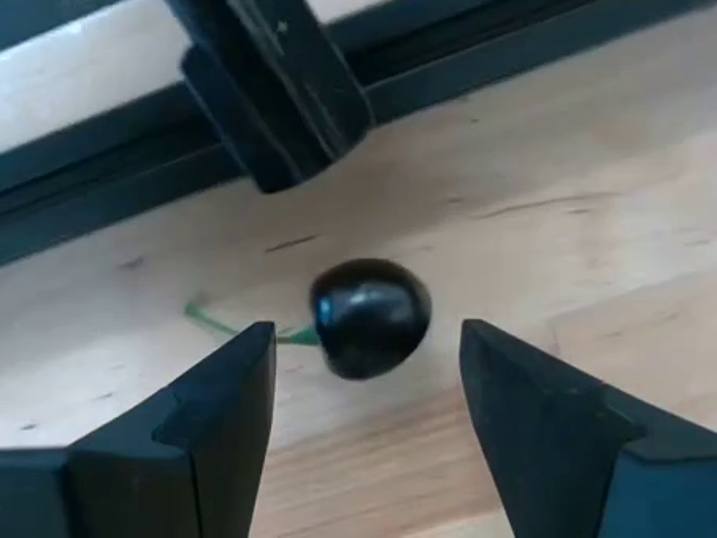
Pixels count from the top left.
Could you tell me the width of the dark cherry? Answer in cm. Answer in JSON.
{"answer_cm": 2.4}

